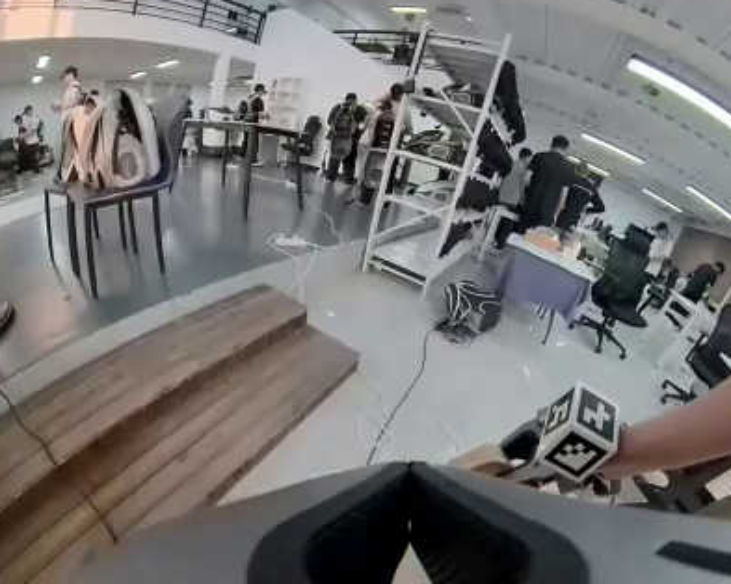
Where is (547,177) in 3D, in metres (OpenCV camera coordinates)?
(1.871, -1.264, 2.530)

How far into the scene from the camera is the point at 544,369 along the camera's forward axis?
167.7 centimetres

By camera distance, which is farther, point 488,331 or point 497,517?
point 488,331

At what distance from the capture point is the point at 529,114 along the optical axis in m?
4.032

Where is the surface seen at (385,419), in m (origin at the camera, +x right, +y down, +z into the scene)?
(0.082, 0.560, 1.152)

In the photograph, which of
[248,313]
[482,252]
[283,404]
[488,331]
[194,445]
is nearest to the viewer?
[194,445]

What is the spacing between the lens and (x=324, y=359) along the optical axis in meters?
1.276

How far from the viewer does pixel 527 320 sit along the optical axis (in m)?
2.266

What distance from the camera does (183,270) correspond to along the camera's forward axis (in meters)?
1.342

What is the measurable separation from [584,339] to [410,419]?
7.159ft

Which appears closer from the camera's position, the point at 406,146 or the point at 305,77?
the point at 406,146

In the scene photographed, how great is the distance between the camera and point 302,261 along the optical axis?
177.7 cm

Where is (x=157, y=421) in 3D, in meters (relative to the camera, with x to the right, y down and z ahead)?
(-0.743, 0.425, 0.819)

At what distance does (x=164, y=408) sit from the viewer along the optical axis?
2.776 ft

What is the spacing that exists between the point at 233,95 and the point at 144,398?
6.370 meters

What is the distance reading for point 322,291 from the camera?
202.1cm

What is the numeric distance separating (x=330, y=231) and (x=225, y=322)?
1.278m

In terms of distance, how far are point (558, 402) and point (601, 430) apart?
66 millimetres

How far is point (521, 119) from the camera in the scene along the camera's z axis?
7.644 feet

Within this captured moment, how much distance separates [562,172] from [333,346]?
290.4 cm

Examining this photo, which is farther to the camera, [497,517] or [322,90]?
[322,90]

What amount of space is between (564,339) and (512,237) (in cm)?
105.6

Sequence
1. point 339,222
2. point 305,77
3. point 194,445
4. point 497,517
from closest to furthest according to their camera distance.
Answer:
point 497,517, point 194,445, point 339,222, point 305,77
